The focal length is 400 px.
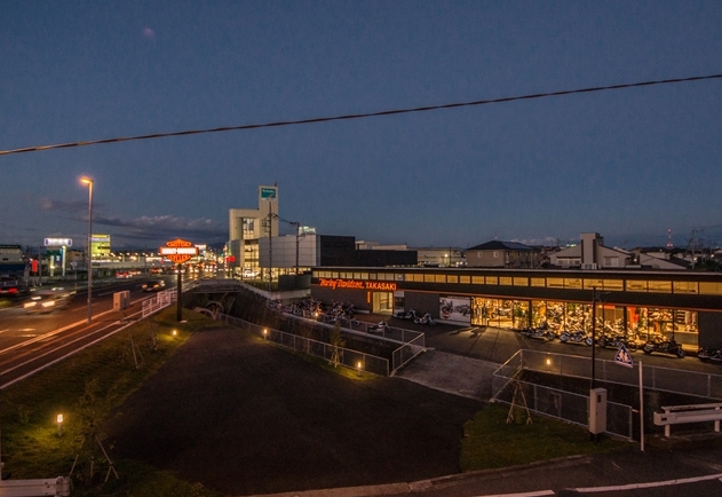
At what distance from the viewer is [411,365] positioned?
70.8ft

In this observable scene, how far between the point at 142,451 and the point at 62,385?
7208 mm

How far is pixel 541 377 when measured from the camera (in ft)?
63.4

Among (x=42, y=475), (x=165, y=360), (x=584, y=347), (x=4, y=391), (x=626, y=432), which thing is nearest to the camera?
(x=42, y=475)

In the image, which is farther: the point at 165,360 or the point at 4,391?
the point at 165,360

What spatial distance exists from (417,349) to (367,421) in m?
10.1

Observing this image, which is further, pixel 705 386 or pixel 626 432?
pixel 705 386

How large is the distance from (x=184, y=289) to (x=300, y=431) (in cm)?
3906

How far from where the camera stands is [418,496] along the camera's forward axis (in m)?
8.50

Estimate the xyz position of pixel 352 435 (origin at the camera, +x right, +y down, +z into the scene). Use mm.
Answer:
(-239, 5612, 12234)

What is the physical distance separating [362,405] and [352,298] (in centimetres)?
2859

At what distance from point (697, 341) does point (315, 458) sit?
1018 inches

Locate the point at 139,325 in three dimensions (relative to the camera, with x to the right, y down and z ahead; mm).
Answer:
(-14805, 5180, 27117)

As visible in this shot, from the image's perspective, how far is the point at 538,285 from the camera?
30.7 metres

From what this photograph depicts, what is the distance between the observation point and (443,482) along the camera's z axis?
9135mm

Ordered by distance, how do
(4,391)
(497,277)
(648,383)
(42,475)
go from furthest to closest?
(497,277), (648,383), (4,391), (42,475)

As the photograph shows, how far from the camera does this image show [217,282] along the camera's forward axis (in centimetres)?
5396

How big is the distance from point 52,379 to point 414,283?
27.9 meters

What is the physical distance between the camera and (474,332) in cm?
3075

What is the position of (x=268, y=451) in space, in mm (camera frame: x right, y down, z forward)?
(-2492, 5474, 11007)

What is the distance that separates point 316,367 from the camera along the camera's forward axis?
21.1 metres

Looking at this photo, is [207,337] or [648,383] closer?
[648,383]

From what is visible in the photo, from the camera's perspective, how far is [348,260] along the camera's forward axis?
67.4 metres
